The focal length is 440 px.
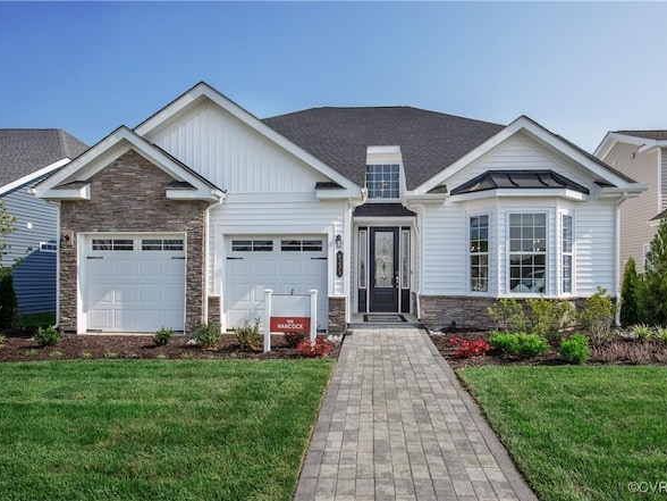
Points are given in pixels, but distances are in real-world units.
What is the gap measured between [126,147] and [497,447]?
34.9 ft

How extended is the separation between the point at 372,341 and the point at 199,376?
423 cm

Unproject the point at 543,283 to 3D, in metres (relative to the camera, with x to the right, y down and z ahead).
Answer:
(5.51, 0.86, 11.50)

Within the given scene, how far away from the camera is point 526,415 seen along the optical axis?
5288 millimetres

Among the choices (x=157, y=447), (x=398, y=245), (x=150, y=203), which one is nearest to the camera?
(x=157, y=447)

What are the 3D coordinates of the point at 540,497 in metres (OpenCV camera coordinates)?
(1.68, 2.00, 3.57)

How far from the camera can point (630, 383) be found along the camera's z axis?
6.61 m

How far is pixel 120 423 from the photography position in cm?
520

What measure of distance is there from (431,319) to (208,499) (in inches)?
369

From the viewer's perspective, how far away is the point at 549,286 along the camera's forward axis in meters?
11.4

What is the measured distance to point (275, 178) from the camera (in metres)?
11.5

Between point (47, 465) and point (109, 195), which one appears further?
point (109, 195)

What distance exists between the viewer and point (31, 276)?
17.1m

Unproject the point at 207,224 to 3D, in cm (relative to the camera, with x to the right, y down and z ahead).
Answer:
(-325, -67, 1140)

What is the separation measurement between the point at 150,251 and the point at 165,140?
3.08m

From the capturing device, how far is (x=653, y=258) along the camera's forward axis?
11.4 meters

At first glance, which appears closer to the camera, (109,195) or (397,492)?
(397,492)

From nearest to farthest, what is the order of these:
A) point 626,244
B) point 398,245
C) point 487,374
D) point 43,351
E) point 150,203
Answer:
point 487,374
point 43,351
point 150,203
point 398,245
point 626,244

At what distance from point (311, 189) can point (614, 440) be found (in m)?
8.44

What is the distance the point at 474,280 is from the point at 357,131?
815cm

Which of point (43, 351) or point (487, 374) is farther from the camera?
point (43, 351)

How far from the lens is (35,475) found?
13.1 feet

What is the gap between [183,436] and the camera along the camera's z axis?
188 inches
